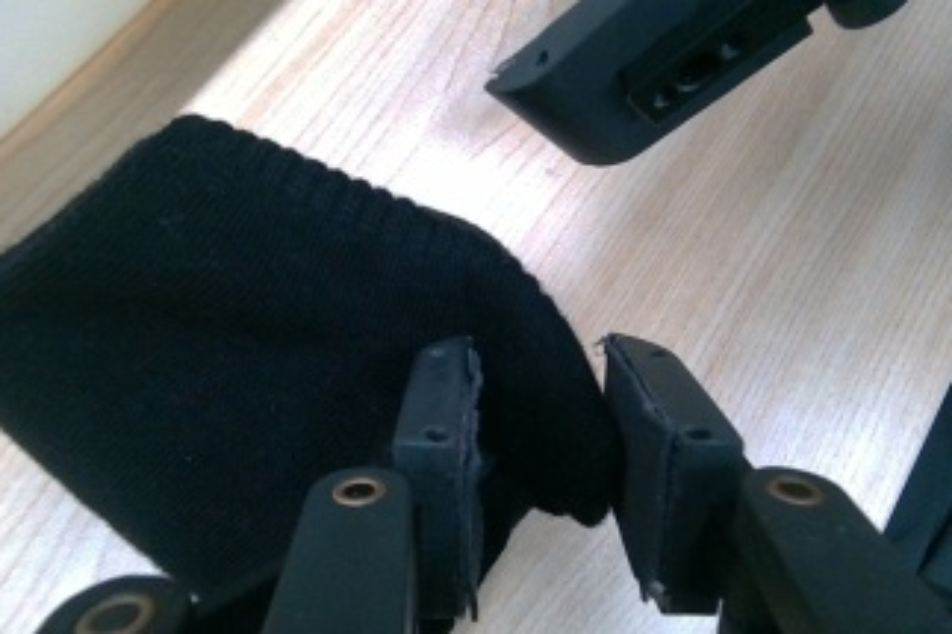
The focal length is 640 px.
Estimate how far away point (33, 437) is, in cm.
8.1
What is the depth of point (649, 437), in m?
0.08
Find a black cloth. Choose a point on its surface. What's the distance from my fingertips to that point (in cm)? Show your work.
Where the fingertips would meet: at (529, 396), depth ≈ 11.4 cm
Black cloth: at (181, 343), depth ≈ 8.4 cm
Ahead = object depth - fingertip depth = 8.4 - 11.4 = -3.0 cm
Right of the fingertips ≈ -4.8 cm
Down from the fingertips ≈ -0.9 cm
Straight-line distance = √(ahead² + right² + down²) = √((-3.0)² + (-4.8)² + (-0.9)²) = 5.7 cm
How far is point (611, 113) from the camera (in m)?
0.09
